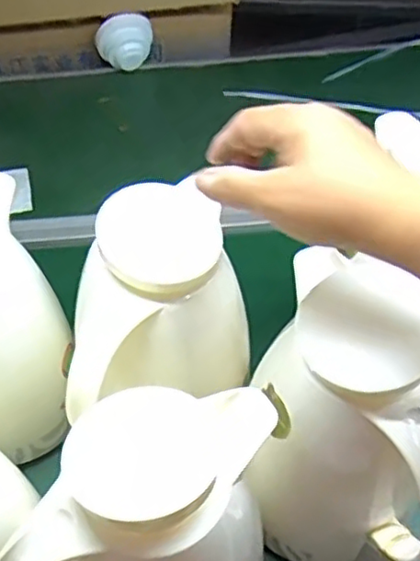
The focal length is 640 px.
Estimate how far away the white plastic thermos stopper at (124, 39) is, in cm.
98.3
